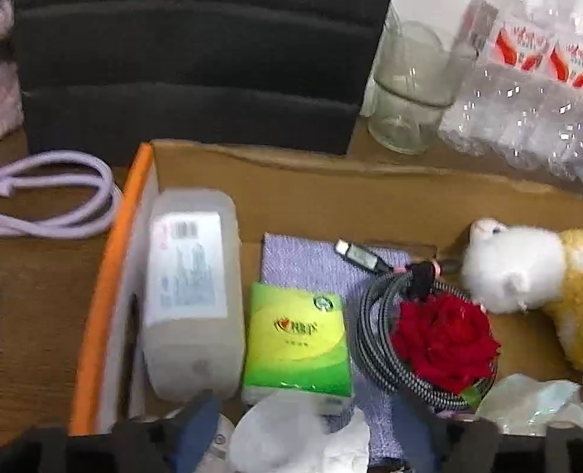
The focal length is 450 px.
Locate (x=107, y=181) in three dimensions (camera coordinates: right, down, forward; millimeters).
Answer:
(-125, -40, 285)

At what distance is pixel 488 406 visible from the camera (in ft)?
0.60

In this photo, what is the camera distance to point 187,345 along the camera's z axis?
6.49 inches

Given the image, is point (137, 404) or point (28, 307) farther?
point (28, 307)

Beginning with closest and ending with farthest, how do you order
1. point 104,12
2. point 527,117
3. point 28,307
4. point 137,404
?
point 137,404 < point 28,307 < point 104,12 < point 527,117

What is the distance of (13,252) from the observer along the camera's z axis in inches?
9.71

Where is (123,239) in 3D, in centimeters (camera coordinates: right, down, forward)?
(-7.0, 0.0, 17.7)

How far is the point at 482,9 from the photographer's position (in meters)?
0.33

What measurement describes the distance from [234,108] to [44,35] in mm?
148

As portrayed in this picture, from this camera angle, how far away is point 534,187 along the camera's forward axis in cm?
26.4

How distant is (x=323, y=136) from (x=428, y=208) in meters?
0.10

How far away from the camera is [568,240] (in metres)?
0.25

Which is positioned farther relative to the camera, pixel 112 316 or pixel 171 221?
pixel 171 221

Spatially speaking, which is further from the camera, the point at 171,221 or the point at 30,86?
the point at 30,86

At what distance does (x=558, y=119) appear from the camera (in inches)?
14.86

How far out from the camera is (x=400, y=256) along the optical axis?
0.905 ft

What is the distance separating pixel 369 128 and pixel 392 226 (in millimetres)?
159

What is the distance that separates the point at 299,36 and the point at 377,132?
14.9 cm

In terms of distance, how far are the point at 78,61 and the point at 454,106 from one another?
1.047 feet

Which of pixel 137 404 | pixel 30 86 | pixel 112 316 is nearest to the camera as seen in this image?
pixel 112 316

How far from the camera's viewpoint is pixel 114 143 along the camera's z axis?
0.31 m

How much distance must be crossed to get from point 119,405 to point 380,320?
0.13 metres

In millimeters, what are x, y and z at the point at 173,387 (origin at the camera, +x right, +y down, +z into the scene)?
(-51, 63, 177)
